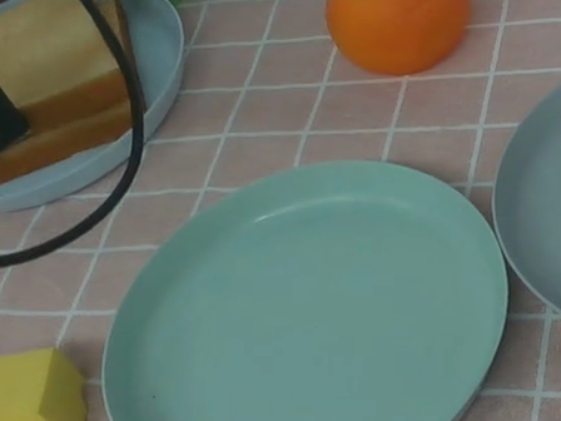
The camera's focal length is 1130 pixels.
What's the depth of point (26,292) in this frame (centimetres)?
60.1 cm.
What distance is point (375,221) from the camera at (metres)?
0.549 m.
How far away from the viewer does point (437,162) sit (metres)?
0.566 m.
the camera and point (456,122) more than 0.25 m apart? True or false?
True.
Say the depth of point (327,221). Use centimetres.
56.0 cm.
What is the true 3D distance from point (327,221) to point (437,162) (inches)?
2.5 in.
